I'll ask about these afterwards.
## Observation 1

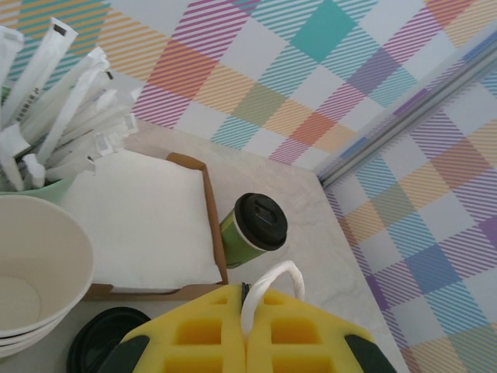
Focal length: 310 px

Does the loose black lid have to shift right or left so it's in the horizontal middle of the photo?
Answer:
right
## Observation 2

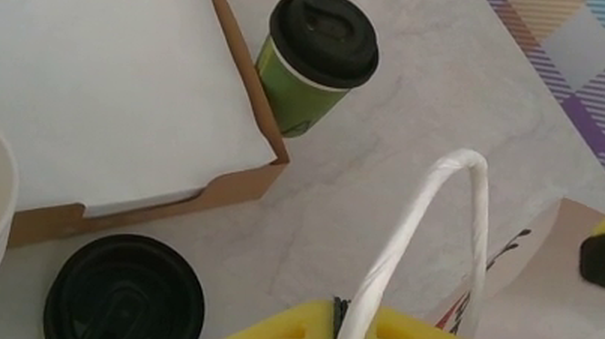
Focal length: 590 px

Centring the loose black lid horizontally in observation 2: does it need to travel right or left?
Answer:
right
